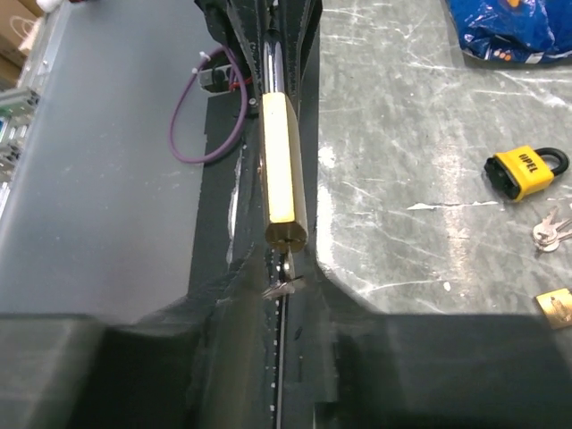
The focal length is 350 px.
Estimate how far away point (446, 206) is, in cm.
37.0
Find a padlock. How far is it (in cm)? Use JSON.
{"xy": [519, 173], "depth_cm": 33.1}
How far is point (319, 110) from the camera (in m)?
0.464
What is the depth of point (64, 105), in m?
0.634
